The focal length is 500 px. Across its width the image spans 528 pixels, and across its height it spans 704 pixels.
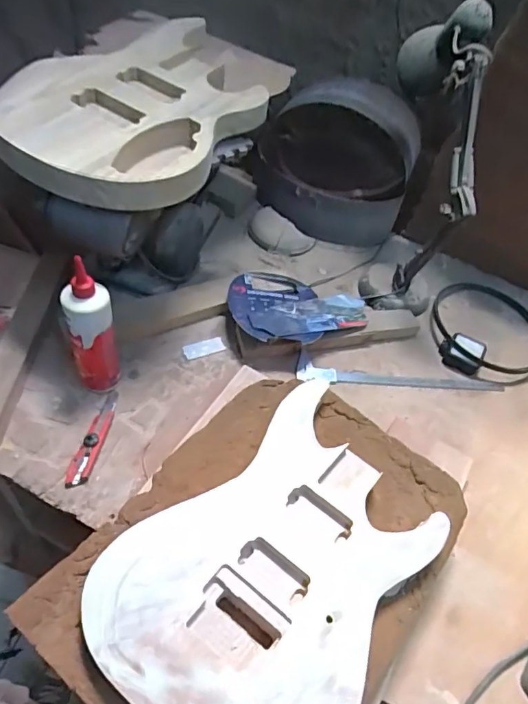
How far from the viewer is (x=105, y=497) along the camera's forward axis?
2.295ft

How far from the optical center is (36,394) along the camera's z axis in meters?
0.786

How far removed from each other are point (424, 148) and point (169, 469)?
815mm

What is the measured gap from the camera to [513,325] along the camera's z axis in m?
1.044

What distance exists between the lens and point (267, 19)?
3.407ft

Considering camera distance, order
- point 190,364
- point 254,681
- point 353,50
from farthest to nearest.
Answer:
point 353,50 > point 190,364 > point 254,681

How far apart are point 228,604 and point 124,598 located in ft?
0.387

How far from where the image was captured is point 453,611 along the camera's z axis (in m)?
0.664

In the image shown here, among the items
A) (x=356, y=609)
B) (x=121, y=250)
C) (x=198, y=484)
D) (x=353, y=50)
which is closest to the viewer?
(x=356, y=609)

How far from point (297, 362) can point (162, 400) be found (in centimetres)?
25.1

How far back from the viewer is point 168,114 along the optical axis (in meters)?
0.743

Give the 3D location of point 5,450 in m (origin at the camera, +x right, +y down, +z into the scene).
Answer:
(-0.388, 0.151, 0.728)

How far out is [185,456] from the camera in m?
0.641

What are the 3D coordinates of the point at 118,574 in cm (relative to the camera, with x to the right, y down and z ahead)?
(-15.4, 23.8, 50.0)

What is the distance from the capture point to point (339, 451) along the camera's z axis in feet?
2.078

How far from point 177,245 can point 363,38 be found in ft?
1.848

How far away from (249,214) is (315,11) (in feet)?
1.206

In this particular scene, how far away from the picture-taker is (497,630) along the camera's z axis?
2.136ft

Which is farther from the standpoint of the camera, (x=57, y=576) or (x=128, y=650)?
(x=57, y=576)

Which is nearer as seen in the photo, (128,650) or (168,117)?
(128,650)

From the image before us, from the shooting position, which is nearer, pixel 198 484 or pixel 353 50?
pixel 198 484

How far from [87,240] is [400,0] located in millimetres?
728

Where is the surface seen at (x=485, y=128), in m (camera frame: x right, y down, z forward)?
(0.388, -0.381, 0.949)
